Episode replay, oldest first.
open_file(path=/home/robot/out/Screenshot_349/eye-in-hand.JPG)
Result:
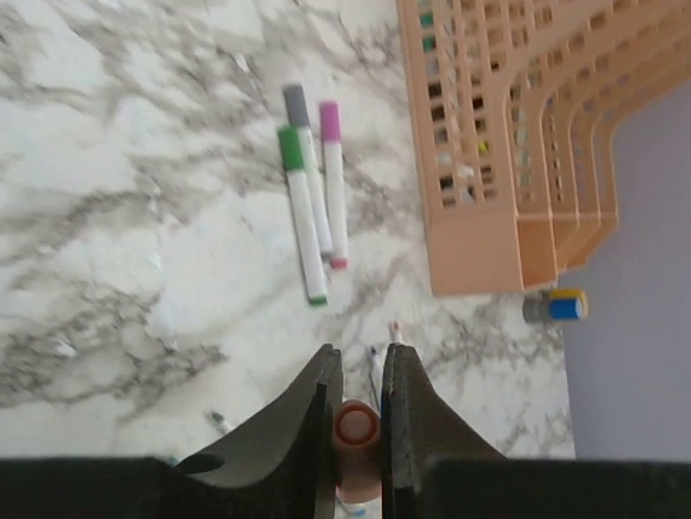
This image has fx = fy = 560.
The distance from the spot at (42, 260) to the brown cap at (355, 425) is 20.5 cm.
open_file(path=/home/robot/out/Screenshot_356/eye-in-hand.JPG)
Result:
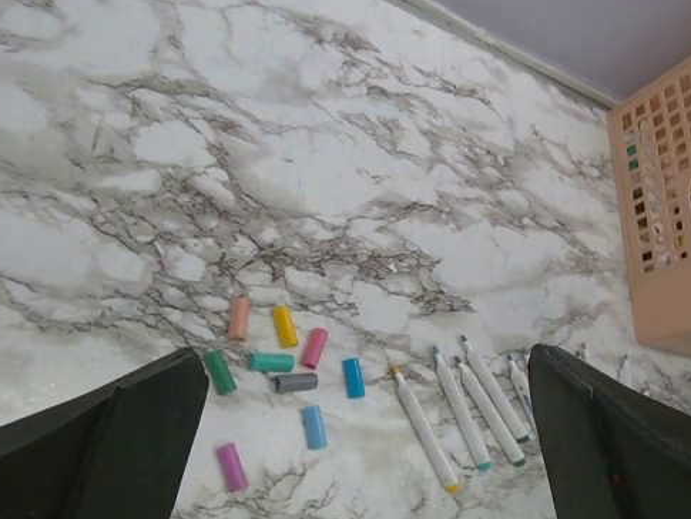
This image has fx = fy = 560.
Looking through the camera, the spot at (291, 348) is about 42.3 cm away.
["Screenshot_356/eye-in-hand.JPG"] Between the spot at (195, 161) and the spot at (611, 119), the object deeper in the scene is the spot at (611, 119).
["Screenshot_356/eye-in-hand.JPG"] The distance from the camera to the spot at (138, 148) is 42.7 cm.
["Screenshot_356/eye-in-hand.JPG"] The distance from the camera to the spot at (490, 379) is 48.2 cm.
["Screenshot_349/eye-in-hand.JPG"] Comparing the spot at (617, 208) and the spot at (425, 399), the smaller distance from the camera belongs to the spot at (425, 399).
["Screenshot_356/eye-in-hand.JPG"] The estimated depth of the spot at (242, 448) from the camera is 38.3 cm.
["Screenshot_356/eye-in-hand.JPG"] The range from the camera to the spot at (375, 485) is 41.4 cm.
